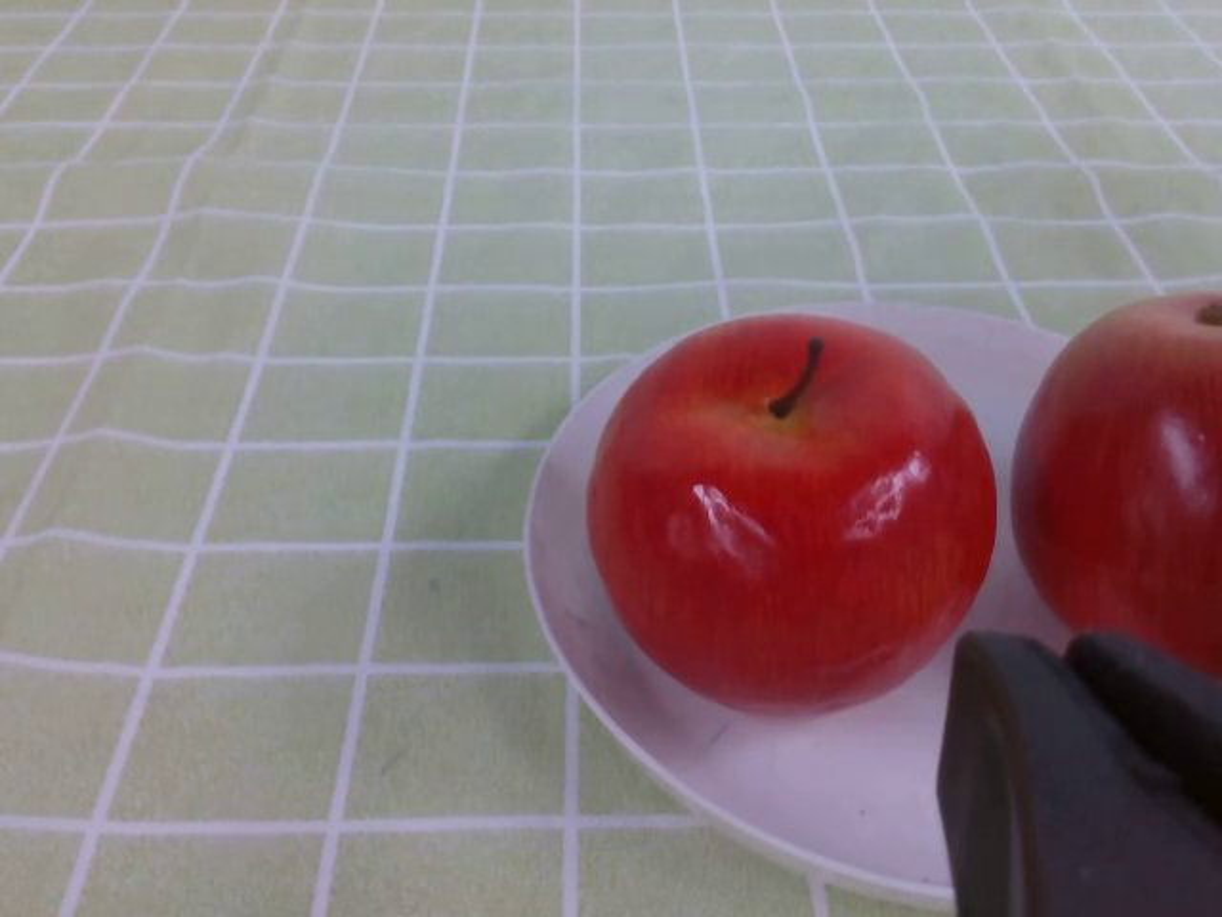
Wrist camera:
If this photo were cut into a left photo and a right photo, which one, left or right, would the white plate seen at (x=829, y=793) mostly fit into? -> right
Where should a robot be, left or right of the white plate seen at (x=829, y=793), to pull it away from the side edge of the picture it's nearest? -> left
